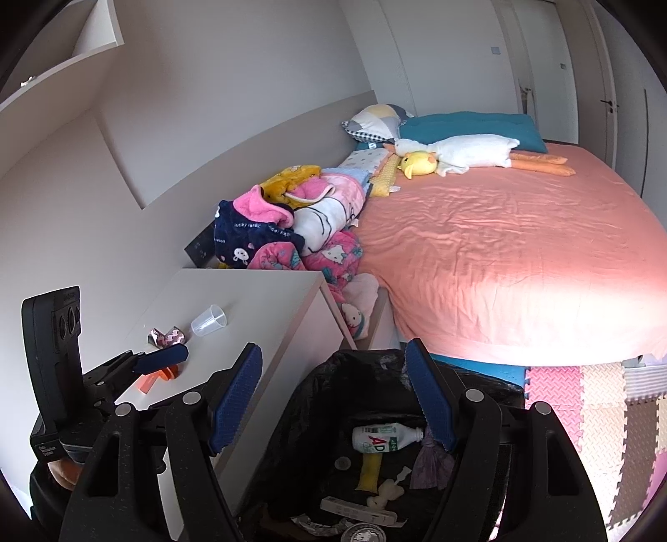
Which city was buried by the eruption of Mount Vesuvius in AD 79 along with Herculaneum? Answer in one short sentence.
Pompeii was buried by the eruption.

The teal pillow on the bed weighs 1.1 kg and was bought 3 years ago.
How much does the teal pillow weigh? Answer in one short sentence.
The teal pillow weighs 1.1 kg.

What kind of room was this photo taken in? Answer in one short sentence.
It was taken in a bedroom.

Out of the pink sheet at [521, 259] and the white bottle at [386, 437], which one is the farther away? Reply in plain English.
Farther: the pink sheet

Work out how far the black bag at [324, 375] is from the camera's viewpoint. Measure in millimetres. Reply in plain English.
Estimated at 396 mm.

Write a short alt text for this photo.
Robot gripper over a lined bin beside a bed

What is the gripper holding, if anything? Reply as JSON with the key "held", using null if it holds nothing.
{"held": null}

